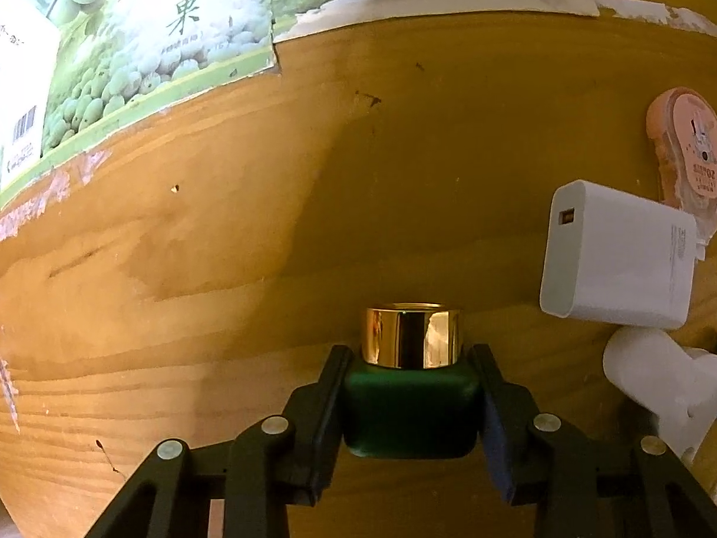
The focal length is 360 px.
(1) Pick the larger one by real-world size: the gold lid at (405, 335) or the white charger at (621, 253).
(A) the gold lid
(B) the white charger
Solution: B
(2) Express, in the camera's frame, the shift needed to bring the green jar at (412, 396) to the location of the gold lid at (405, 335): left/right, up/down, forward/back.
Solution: left by 0.2 cm, up by 1.5 cm and forward by 0.5 cm
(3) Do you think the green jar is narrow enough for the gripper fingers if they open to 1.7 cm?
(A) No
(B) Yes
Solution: A
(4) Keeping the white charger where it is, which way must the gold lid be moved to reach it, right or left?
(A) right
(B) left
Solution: A
